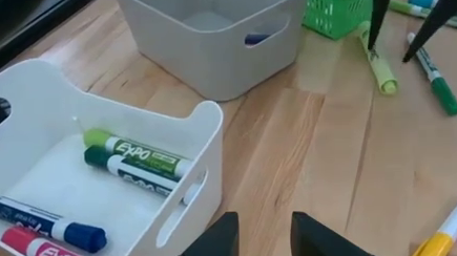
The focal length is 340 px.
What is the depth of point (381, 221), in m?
0.24
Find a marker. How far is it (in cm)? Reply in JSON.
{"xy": [430, 254], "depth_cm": 21.6}
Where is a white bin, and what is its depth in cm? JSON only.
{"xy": [227, 13], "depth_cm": 44.5}
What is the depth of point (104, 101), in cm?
28.3
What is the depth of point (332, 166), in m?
0.28
